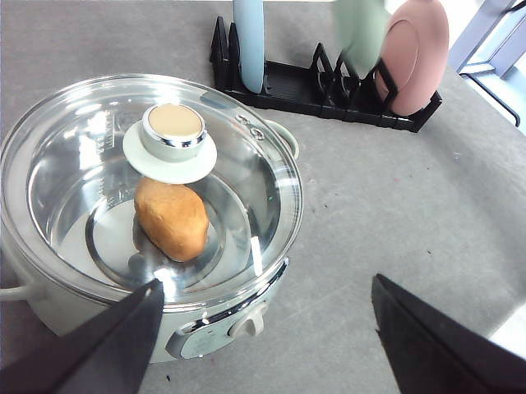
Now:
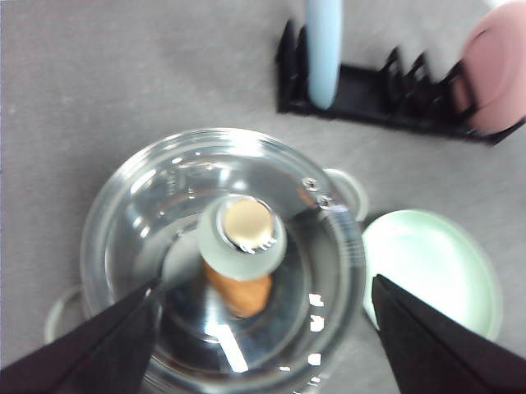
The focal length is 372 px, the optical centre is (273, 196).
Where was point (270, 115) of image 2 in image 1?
hidden
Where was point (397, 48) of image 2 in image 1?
[320, 44]
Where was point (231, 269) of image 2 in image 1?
[161, 173]
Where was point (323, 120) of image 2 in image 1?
[260, 108]
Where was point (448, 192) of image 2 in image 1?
[381, 168]
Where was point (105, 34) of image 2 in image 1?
[37, 33]
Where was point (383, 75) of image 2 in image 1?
[313, 74]
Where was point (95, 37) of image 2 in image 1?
[26, 35]
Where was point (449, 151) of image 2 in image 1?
[378, 135]
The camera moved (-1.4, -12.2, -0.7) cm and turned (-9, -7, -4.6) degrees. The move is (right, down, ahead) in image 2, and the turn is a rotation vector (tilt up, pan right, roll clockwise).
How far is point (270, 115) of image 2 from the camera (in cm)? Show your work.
In image 1: hidden, so can't triangulate
Estimated depth ≈ 58.4 cm
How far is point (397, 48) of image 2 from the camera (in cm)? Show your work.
In image 1: (320, 44)
Lens distortion: small
Without the rotation = (320, 44) rotated by (9, 7, 4.6) degrees = (389, -28)
Disparity in y = -28 - 48 = -76 px
Pixels from centre = -28 - 196 = -224 px
Depth = (focal length · move down - pixels from centre · move ahead) / disparity = (372 · (-12.2) - (-224) · (-0.7)) / (-76) = (-4538.4 - 156.8) / (-76) = -4695.2 / (-76) = 61.8 cm
